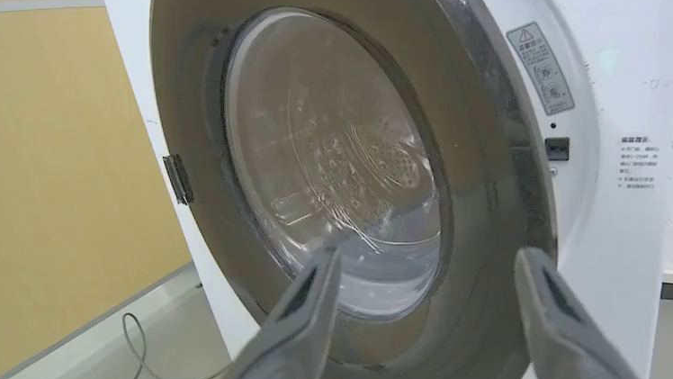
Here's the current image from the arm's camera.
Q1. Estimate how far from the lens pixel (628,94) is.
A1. 13 in

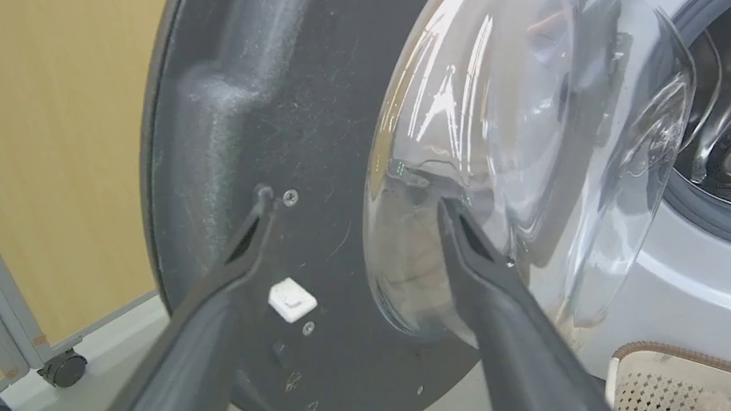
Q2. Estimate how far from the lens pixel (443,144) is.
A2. 7 in

